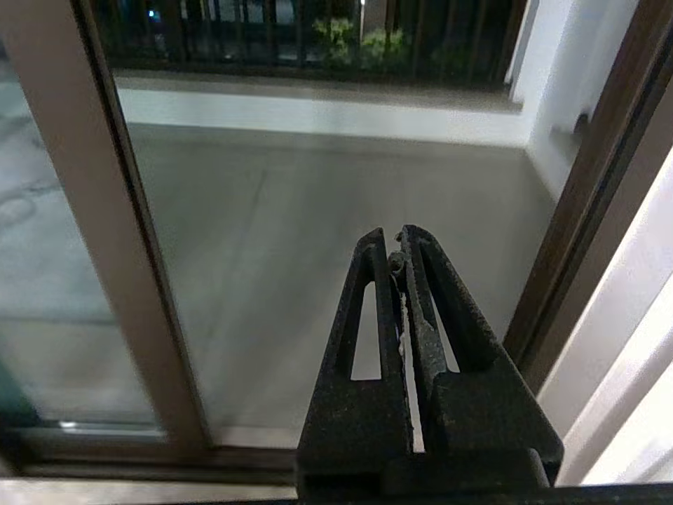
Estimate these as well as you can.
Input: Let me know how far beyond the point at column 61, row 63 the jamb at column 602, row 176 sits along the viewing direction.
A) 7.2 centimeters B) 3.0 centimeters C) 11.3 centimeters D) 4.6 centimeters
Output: A) 7.2 centimeters
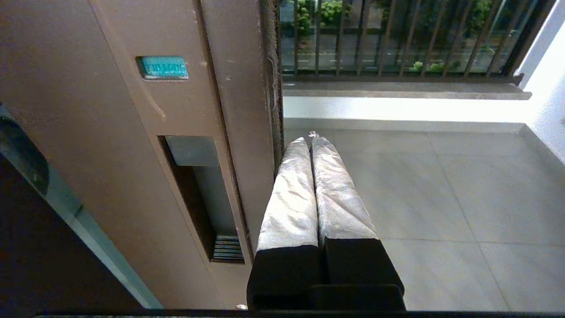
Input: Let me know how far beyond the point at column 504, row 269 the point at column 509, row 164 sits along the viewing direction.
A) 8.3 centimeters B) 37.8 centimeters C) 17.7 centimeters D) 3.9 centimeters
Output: B) 37.8 centimeters
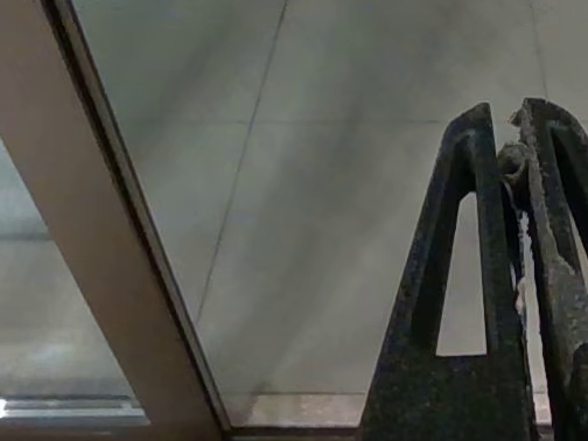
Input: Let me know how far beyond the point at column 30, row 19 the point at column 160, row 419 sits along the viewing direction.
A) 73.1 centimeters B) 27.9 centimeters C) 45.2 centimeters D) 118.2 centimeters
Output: C) 45.2 centimeters
